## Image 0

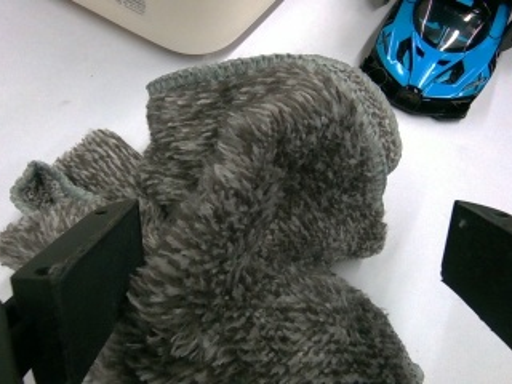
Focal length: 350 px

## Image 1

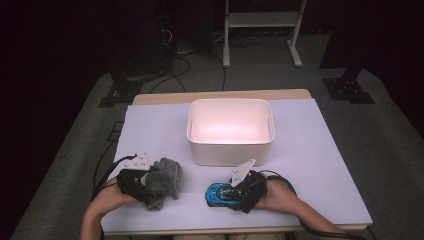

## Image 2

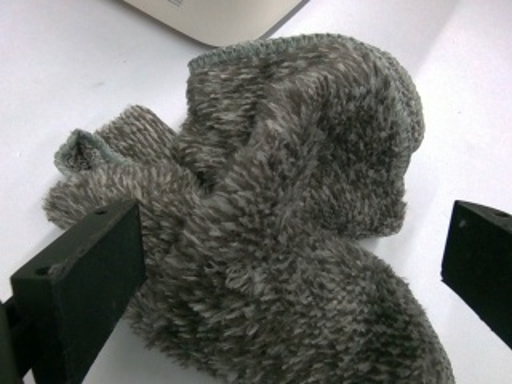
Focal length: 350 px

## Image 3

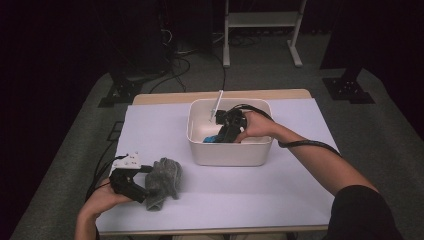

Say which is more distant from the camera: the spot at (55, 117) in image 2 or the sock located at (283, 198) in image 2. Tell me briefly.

The spot at (55, 117) in image 2 is further.

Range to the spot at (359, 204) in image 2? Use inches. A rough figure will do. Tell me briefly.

It's roughly 5 inches from the lens.

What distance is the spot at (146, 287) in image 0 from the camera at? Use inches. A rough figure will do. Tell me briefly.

Roughly 3 inches from the viewpoint.

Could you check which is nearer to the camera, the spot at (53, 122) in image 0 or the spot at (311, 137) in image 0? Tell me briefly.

Should be the spot at (311, 137) in image 0.

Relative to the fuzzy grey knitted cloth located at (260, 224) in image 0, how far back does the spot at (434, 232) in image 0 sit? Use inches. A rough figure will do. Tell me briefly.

The spot at (434, 232) in image 0 sits 3 inches further back.

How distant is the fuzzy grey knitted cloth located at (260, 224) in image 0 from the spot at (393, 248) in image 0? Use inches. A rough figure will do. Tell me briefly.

Around 4 inches.

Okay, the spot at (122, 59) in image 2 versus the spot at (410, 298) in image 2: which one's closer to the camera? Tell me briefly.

The spot at (410, 298) in image 2.

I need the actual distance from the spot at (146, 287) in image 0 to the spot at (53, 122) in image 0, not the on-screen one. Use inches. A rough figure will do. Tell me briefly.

It's about 6 inches.

